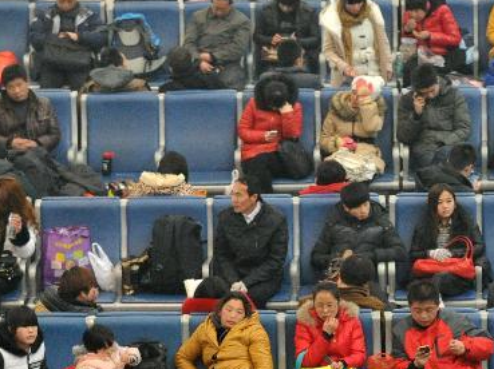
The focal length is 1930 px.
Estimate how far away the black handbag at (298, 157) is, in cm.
1447.7
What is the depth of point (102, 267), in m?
13.219
